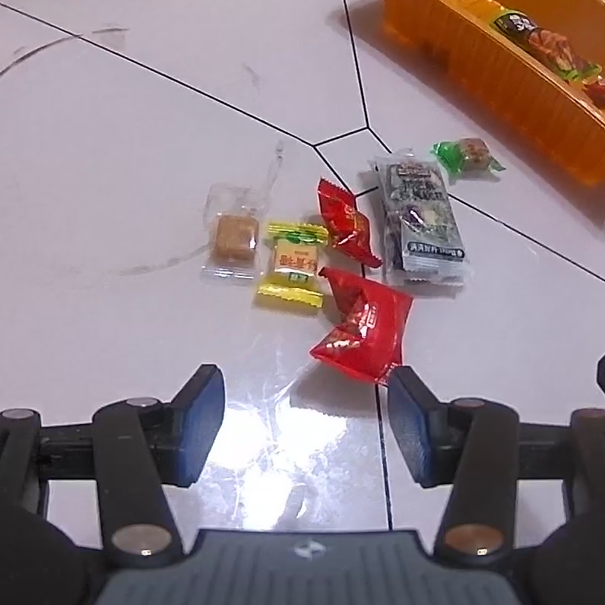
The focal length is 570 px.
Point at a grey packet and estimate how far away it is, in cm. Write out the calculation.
Pixel: (422, 223)
Edge pixels: (384, 225), (454, 217)
Span in pixels = √((454 − 384)² + (225 − 217)²) = 70 px
Actual span ≈ 4.0 cm
Depth = focal length × actual span / span in pixels = 570 × 4.0 / 70 = 32.6 cm
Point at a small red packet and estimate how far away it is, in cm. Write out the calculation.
Pixel: (346, 230)
Edge pixels: (335, 184), (356, 262)
Span in pixels = √((356 − 335)² + (262 − 184)²) = 81 px
Actual span ≈ 4.5 cm
Depth = focal length × actual span / span in pixels = 570 × 4.5 / 81 = 31.7 cm
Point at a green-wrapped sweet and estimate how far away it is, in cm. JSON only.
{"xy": [464, 156], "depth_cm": 35.3}
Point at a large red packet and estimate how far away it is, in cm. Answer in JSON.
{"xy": [362, 329], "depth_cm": 24.9}
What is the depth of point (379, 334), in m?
0.250
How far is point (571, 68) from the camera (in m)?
0.411
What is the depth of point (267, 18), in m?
0.429
